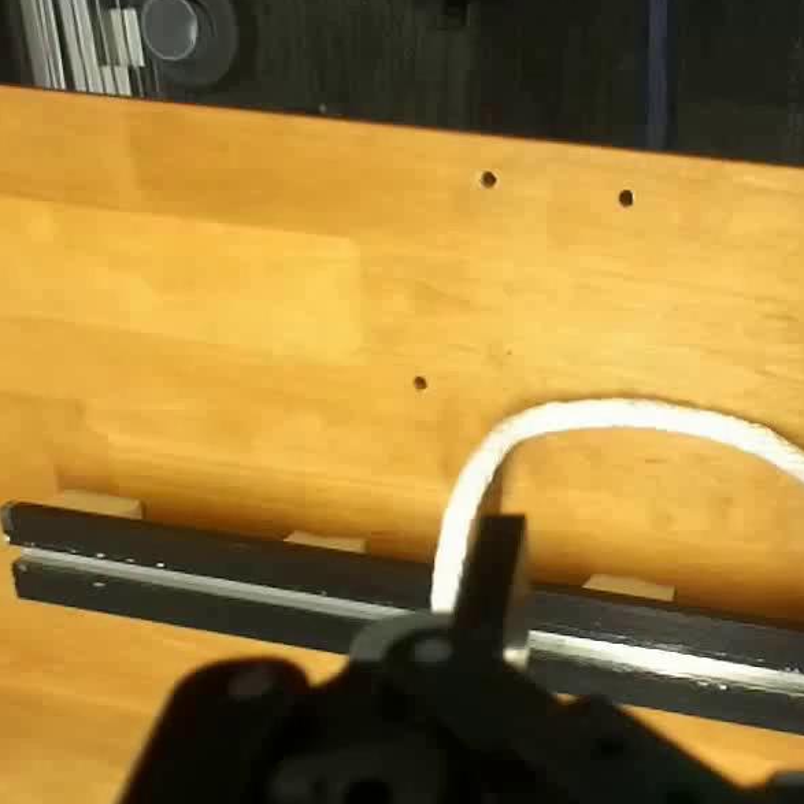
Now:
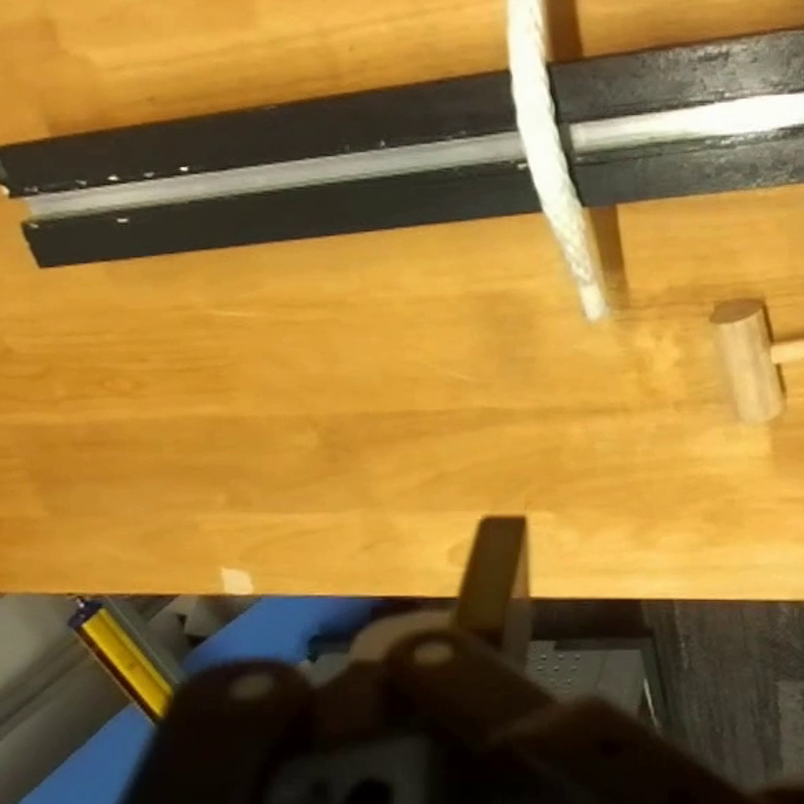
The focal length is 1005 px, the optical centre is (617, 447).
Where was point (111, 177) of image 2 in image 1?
[99, 553]
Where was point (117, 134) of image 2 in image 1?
[112, 527]
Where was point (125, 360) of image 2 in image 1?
[68, 651]
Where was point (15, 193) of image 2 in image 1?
[15, 542]
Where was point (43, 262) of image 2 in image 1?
[22, 594]
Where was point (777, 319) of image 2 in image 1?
hidden
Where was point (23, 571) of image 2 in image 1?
out of view
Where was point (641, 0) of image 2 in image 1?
[550, 523]
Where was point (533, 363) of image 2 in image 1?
hidden
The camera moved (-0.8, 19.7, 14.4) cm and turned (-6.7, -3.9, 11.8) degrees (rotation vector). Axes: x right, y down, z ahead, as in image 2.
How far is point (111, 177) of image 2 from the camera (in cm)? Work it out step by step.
In image 1: (99, 553)
Lens distortion: small
Without the rotation = (99, 553) rotated by (6.7, 3.9, -11.8) degrees = (207, 527)
Parallax in y = 527 − 177 = 350 px
Pixels from centre = 527 − 447 = 80 px
Depth = (focal length × move down − pixels from centre × move ahead) ÷ parallax = (1005 × 19.7 − 80 × 14.4) ÷ 350 = (19798.5 − 1152) ÷ 350 = 18646.5 ÷ 350 = 53.3 cm
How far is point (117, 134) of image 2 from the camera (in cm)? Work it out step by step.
In image 1: (112, 527)
Lens distortion: small
Without the rotation = (112, 527) rotated by (6.7, 3.9, -11.8) degrees = (212, 500)
Parallax in y = 500 − 134 = 366 px
Pixels from centre = 500 − 447 = 53 px
Depth = (focal length × move down − pixels from centre × move ahead) ÷ parallax = (1005 × 19.7 − 53 × 14.4) ÷ 366 = (19798.5 − 763.2) ÷ 366 = 19035.3 ÷ 366 = 52.0 cm
